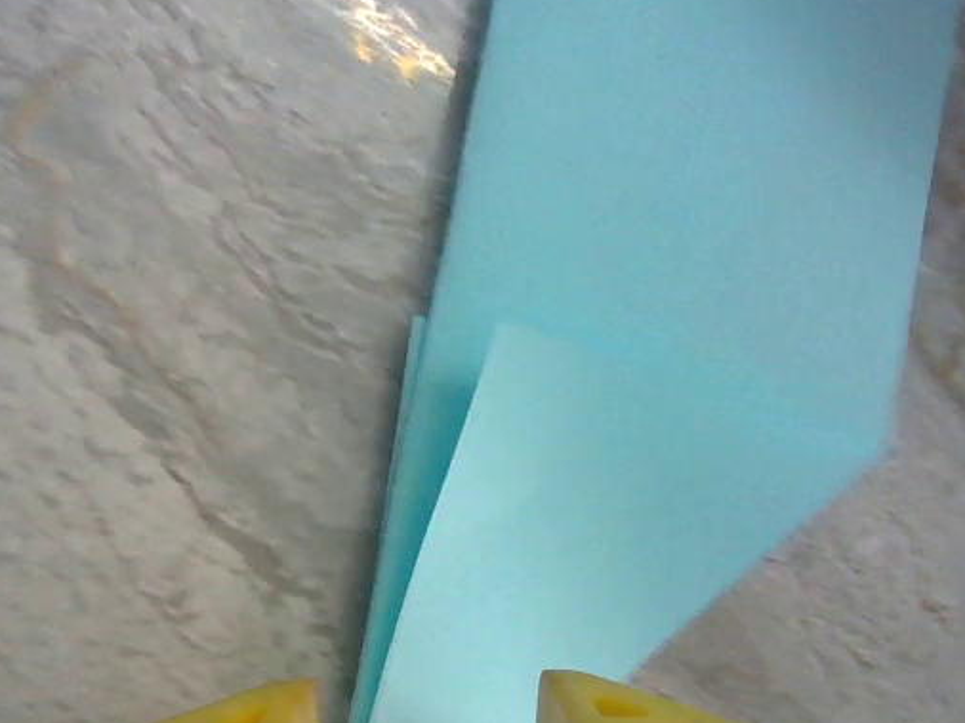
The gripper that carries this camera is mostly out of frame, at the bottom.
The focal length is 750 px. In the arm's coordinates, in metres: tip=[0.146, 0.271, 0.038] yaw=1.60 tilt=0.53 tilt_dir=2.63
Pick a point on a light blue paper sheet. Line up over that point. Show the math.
Light blue paper sheet: pixel (683, 243)
Where the gripper would land: (385, 659)
Offset right in the image: about 0.055 m
Offset up in the image: about 0.068 m
Image right, in the arm's axes = (cos(yaw), sin(yaw)) = (cos(1.60), sin(1.60)) = (-0.029, 1.000)
Image up, in the arm's axes = (-sin(yaw), cos(yaw)) = (-1.000, -0.029)
Move = offset right * image right + offset up * image up = 0.055 * (-0.029, 1.000) + 0.068 * (-1.000, -0.029) = (-0.070, 0.053) m
New position = tip + move = (0.146, 0.271) + (-0.070, 0.053) = (0.076, 0.324) m
Length of the move = sqrt((-0.070)^2 + 0.053^2) = 0.088 m
Lined up already (within 0.02 m)? 0.088 >= 0.02, so no
